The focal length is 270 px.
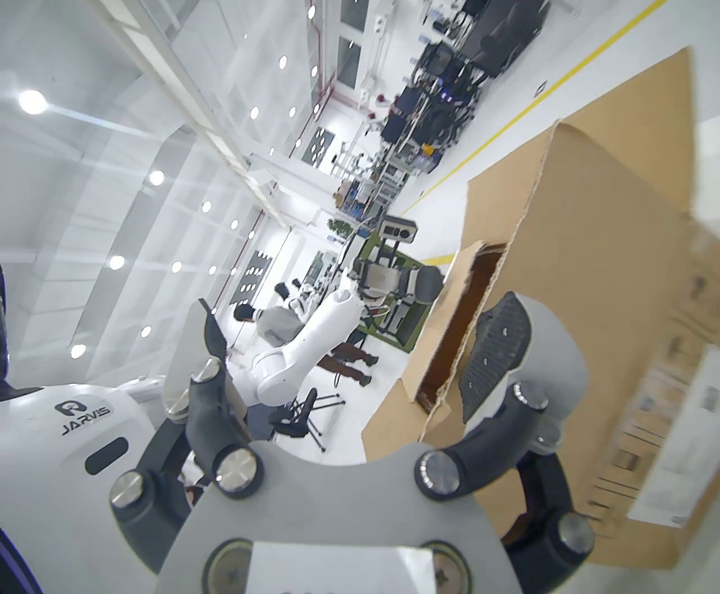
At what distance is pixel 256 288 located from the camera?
7.13 metres

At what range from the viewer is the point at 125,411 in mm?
388

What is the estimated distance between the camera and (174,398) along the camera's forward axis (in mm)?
80

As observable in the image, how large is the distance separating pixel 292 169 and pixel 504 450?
684.3cm

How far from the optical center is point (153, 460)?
7.1 cm

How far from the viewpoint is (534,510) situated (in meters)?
0.06

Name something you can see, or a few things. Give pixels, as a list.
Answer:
- box wall (607, 252)

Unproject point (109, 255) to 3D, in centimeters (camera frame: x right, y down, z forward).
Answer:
(-393.3, -57.3, 427.9)

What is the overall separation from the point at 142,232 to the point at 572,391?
232.05 inches

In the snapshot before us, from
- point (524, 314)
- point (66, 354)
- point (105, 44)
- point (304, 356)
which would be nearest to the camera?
point (524, 314)

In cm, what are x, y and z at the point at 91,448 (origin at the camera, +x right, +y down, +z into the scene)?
(-32.1, 19.7, 31.4)

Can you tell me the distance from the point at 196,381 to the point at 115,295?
20.152 feet

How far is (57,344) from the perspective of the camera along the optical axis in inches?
160.81

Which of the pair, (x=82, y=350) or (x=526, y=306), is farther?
(x=82, y=350)

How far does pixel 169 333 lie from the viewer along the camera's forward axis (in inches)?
242.15

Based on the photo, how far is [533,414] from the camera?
6.5 cm

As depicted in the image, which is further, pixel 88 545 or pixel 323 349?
pixel 323 349

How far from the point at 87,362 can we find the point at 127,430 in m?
6.06
